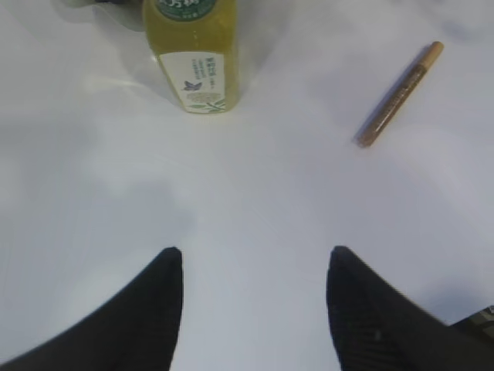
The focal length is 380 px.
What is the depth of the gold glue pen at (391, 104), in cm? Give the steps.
Real span ≈ 13.3 cm
Opposite edges: (360, 145), (440, 42)
Span in the image = sqrt((440 - 360)^2 + (145 - 42)^2) = 130 px
Depth = focal length * real span / span in the image = 380 * 13.3 / 130 = 38.9 cm
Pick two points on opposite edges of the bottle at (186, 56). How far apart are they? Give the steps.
Real span ≈ 5.7 cm
Opposite edges: (157, 57), (237, 55)
Span in the image = sqrt((237 - 157)^2 + (57 - 55)^2) = 80 px
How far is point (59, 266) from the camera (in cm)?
34.6
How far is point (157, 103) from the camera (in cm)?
37.3
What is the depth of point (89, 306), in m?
0.340
